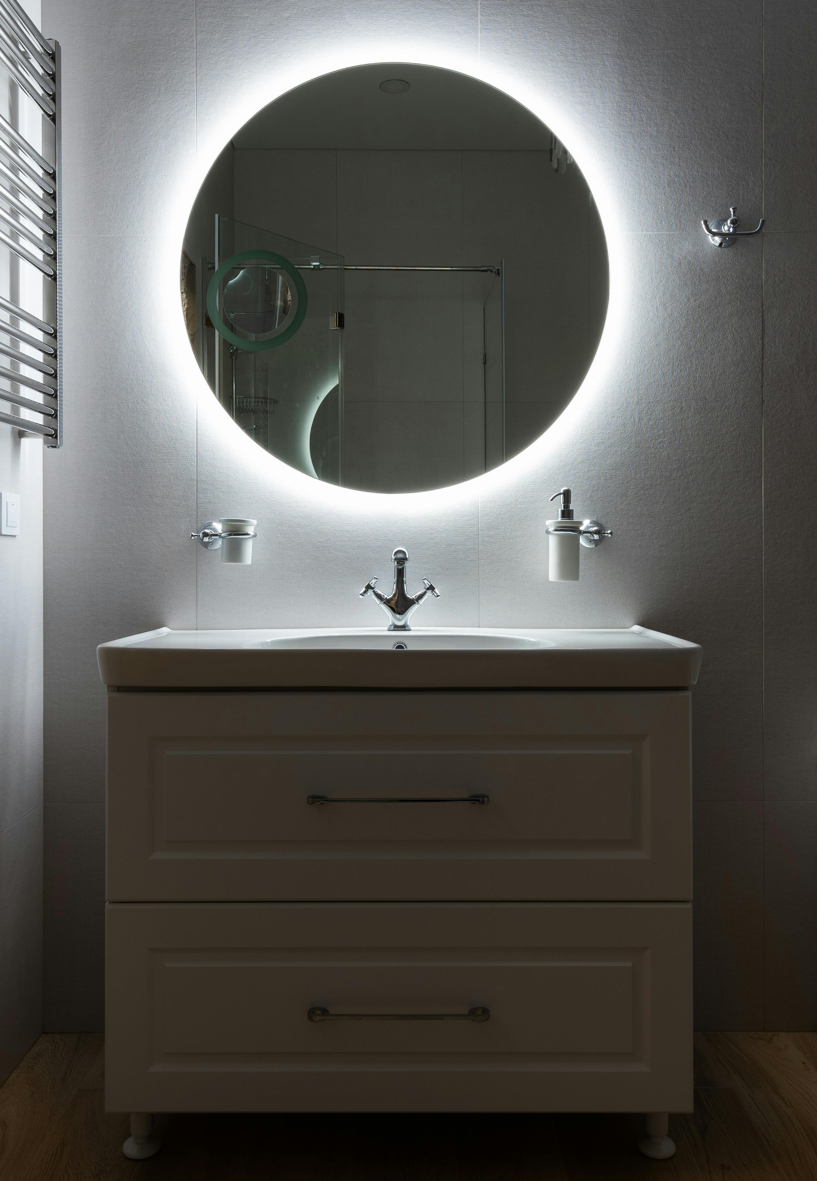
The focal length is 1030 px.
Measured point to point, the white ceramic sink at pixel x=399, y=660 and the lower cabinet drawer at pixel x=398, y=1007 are 1.8 ft apart.
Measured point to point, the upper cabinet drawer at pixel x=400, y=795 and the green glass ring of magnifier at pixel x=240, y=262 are 3.9 ft apart.
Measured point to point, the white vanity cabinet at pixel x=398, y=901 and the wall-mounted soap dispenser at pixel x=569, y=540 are 2.6 ft apart.
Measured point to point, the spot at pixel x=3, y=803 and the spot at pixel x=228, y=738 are 2.0 ft apart.
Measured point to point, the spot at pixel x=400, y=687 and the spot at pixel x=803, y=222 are 4.5 ft apart.
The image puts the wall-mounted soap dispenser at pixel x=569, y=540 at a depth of 6.8 ft.
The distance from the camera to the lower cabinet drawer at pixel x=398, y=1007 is 5.5 ft.
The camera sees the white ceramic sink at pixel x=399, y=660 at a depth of 5.4 ft.
